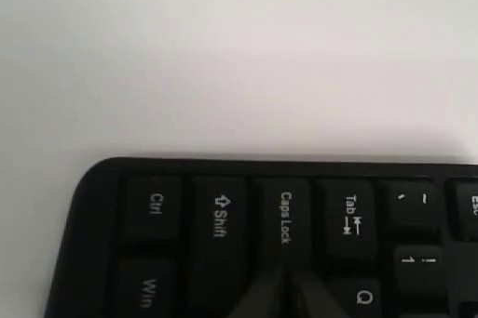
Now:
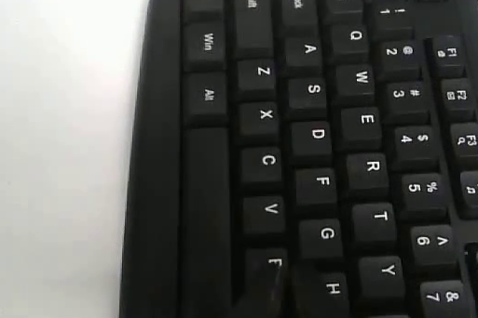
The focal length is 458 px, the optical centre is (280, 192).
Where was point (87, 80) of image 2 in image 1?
out of view
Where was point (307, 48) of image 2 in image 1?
hidden
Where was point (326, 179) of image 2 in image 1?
out of view
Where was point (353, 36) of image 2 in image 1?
[360, 298]
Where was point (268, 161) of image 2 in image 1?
out of view
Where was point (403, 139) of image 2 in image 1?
out of view
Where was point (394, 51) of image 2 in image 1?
out of view
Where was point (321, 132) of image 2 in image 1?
out of view
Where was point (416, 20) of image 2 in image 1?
[449, 271]
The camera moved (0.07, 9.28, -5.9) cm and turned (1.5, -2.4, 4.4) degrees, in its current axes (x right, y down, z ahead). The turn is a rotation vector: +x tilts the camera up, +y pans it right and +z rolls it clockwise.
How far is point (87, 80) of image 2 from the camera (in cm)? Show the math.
Match in image 1: out of view, so can't triangulate
Depth ≈ 19.6 cm
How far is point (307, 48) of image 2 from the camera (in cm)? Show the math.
Match in image 1: hidden, so can't triangulate
Depth ≈ 18.2 cm
